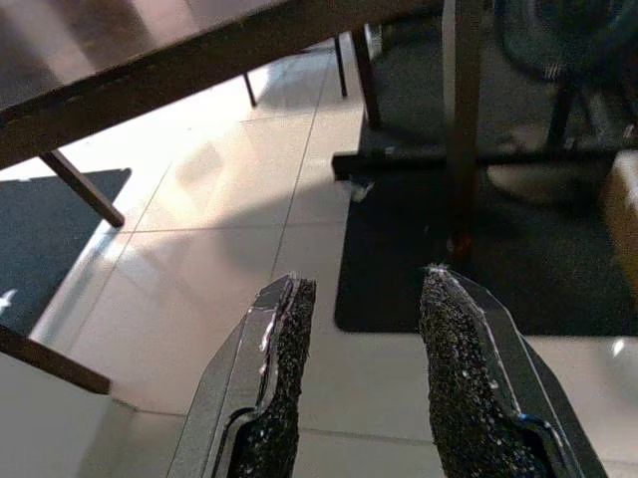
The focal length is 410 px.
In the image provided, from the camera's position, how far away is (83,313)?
1.18 meters

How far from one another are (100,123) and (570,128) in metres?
1.13

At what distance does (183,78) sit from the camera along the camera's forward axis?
0.51m

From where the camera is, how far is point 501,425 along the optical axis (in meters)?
0.07

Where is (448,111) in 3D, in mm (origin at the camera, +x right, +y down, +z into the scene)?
(219, -222, 712)

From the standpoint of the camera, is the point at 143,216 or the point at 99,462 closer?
the point at 99,462

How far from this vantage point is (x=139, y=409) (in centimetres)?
94.1

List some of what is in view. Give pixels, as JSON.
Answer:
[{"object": "black floor mat", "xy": [397, 269]}]

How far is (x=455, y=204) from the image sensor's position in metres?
0.86

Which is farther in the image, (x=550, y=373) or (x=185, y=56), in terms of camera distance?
(x=185, y=56)

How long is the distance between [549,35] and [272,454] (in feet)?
3.24

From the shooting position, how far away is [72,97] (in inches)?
19.56

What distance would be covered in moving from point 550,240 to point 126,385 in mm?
1074

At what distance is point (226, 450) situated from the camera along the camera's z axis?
2.38 inches

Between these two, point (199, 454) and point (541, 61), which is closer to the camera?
point (199, 454)

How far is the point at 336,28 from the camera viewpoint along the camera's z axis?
52.0 cm

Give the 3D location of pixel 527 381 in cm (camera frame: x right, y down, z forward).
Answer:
(3.3, 2.3, 6.6)

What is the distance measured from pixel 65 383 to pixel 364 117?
1152mm
